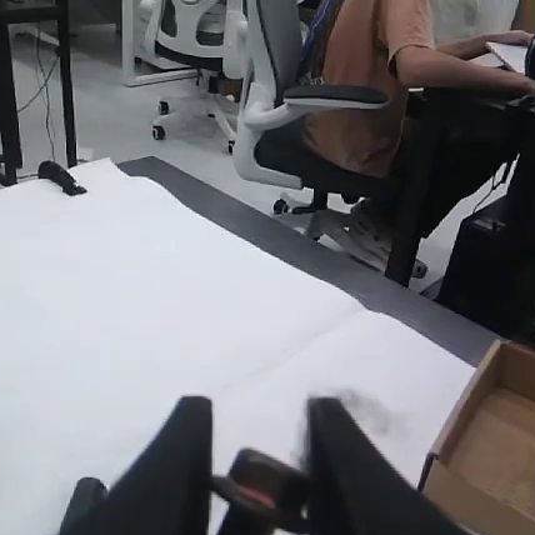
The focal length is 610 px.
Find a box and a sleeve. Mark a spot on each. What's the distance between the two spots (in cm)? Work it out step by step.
Box: pixel (530, 413), depth: about 47.8 cm
Sleeve: pixel (405, 19), depth: about 131.8 cm
Offset across the image: about 65.9 cm
Depth offset = 131.8 - 47.8 = 84.0 cm
Total distance = sqrt(offset across the image^2 + depth offset^2) = sqrt(65.9^2 + 84.0^2) = 106.8 cm
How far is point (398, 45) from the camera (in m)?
1.328
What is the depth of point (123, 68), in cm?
347.1
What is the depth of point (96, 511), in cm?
7.7
